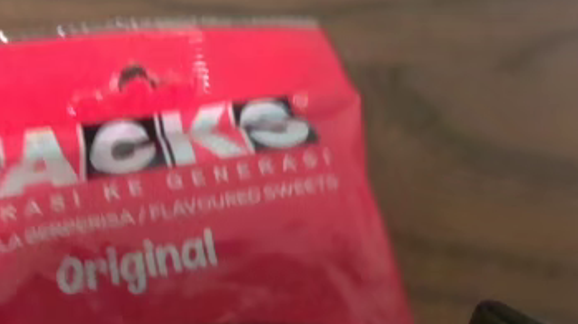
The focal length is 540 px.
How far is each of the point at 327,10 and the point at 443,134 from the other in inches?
1.99

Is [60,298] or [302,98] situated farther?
[302,98]

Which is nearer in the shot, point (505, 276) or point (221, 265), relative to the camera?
point (221, 265)

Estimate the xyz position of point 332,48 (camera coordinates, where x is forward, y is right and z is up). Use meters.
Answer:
(0.164, 0.012, 0.034)

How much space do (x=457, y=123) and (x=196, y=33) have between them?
0.08m

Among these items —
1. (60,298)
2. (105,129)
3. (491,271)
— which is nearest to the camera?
(60,298)

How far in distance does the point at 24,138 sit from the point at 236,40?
0.06m

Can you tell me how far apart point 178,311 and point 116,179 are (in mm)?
31

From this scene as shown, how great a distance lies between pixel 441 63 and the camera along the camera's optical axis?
170 mm

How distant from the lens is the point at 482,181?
159mm

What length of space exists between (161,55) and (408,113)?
0.242 feet

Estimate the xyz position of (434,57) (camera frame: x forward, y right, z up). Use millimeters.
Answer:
(171, 43, 32)

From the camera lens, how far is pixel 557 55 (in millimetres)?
181

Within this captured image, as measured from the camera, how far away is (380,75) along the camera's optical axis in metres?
0.16

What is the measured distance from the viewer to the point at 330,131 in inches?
5.11

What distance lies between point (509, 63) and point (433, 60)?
0.02 m

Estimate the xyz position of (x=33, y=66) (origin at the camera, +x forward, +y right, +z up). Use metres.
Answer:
(0.115, -0.058, 0.022)

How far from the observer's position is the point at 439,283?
0.14 m

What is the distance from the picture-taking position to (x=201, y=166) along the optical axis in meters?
0.12

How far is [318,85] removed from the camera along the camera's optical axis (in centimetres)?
13.9

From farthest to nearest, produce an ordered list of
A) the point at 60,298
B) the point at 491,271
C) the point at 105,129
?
the point at 491,271 → the point at 105,129 → the point at 60,298

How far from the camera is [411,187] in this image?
153 millimetres

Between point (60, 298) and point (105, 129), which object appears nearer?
point (60, 298)
